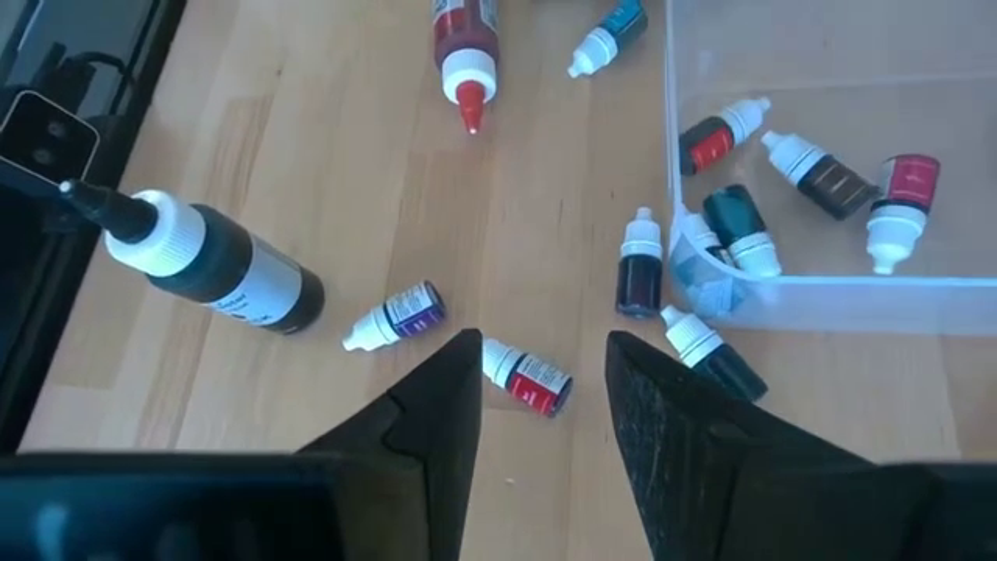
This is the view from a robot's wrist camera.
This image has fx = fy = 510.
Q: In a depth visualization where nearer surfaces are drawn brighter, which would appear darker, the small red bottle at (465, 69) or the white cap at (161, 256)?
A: The small red bottle
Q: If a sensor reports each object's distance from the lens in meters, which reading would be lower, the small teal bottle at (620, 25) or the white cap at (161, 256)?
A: The white cap
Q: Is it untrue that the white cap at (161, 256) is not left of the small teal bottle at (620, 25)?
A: Yes
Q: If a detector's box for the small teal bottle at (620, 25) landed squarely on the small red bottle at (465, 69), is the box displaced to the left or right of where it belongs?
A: Left
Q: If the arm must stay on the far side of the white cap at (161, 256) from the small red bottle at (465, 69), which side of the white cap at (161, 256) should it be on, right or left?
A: Left
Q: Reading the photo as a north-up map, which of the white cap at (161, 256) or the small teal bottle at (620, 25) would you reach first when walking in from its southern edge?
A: The white cap
